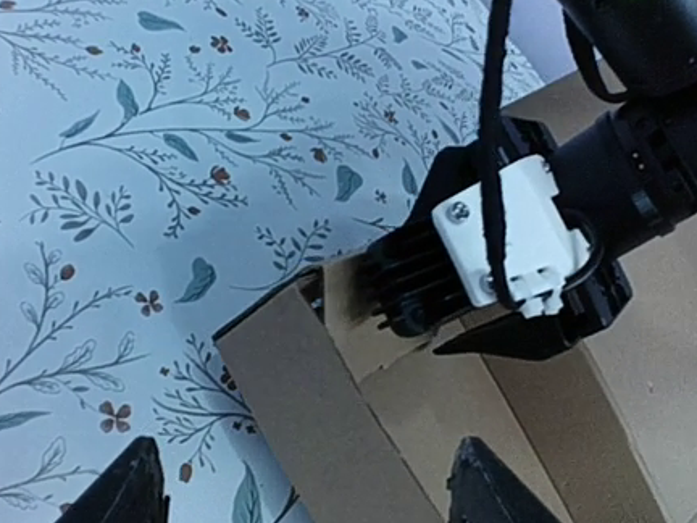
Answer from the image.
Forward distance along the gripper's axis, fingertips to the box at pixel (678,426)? about 12.0 centimeters
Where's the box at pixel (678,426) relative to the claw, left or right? right
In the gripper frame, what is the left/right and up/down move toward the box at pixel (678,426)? 23.3 centimeters right / 16.4 centimeters down
